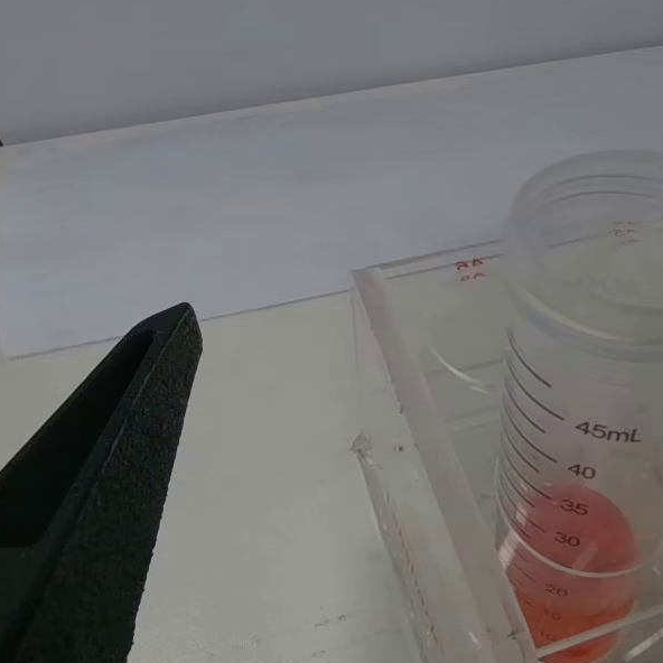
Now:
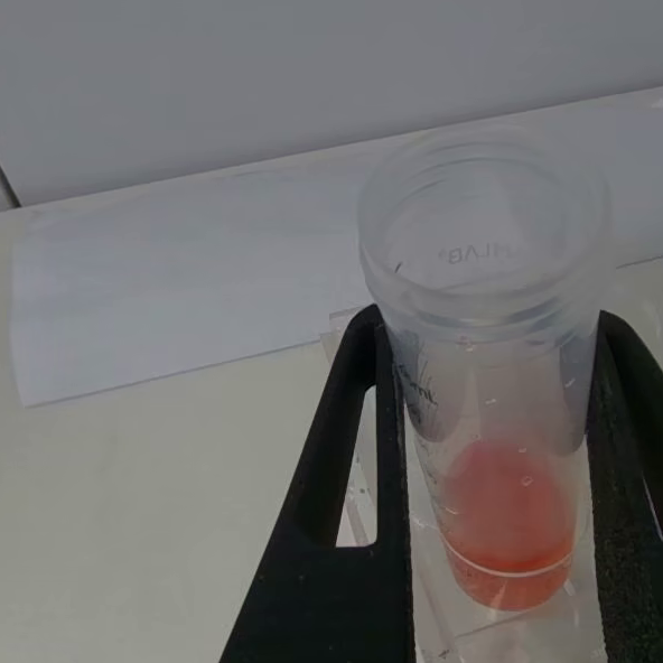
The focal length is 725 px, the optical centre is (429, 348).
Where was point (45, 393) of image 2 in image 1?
[27, 345]
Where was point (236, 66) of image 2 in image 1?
out of view
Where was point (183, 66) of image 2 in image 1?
out of view
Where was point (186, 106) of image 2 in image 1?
[184, 41]
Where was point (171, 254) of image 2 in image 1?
[166, 200]
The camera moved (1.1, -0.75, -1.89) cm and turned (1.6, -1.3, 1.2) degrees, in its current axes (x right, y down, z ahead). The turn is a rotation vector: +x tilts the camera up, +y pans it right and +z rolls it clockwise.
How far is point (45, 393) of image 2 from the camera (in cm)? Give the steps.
Same point in image 1: (27, 345)
Lens distortion: small
With the camera's turn undone = (27, 345) rotated by (-1.6, 1.3, -1.2) degrees = (48, 373)
Disparity in y = 373 − 393 = -20 px
Pixels from centre = 373 − 348 = 25 px
Depth = (focal length × move down − pixels from centre × move ahead) ÷ disparity = (725 × (-0.75) − 25 × (-1.89)) ÷ (-20) = (-543.75 − (-47.25)) ÷ (-20) = -496.5 ÷ (-20) = 24.8 cm
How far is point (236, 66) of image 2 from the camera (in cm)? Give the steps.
Same point in image 1: out of view, so can't triangulate
Depth by eye ≈ 30.0 cm
